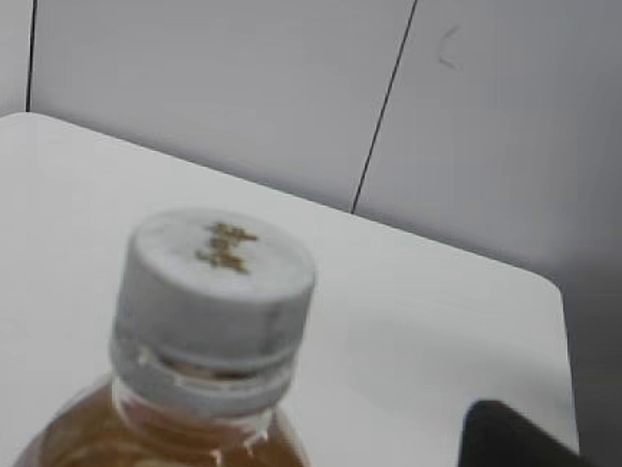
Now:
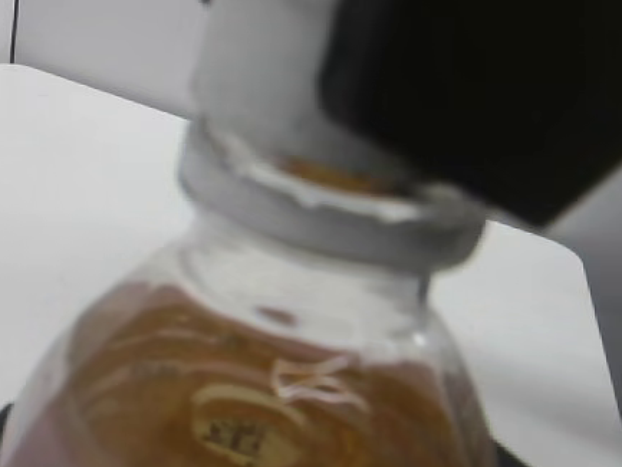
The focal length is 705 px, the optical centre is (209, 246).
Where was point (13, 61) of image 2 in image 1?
[29, 108]
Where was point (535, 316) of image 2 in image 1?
[506, 344]
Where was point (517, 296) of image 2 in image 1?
[492, 325]
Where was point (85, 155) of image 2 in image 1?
[93, 202]
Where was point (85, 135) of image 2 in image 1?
[93, 181]
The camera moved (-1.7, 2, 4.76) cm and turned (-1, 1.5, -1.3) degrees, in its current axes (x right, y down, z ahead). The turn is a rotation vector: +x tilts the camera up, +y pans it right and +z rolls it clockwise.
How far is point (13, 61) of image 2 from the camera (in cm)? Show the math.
Same point in image 1: (29, 108)
Lens distortion: small
Without the rotation = (29, 108) rotated by (1, -1.5, 1.3) degrees = (12, 90)
Parallax in y = 90 - 61 = 29 px
Pixels from centre = 90 - 246 = -156 px
Depth = (focal length · move down - pixels from centre · move ahead) / parallax = (705 · 2 - (-156) · 4.76) / 29 = (1410 - (-742.56)) / 29 = 2152.56 / 29 = 74.2 cm
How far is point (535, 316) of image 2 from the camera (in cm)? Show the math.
Same point in image 1: (506, 344)
Lens distortion: small
Without the rotation = (506, 344) rotated by (1, -1.5, 1.3) degrees = (482, 337)
Parallax in x = 482 - 535 = -53 px
Pixels from centre = 482 - 209 = 273 px
Depth = (focal length · move right - pixels from centre · move ahead) / parallax = (705 · (-1.7) - 273 · 4.76) / (-53) = (-1198.5 - 1299.48) / (-53) = -2497.98 / (-53) = 47.1 cm
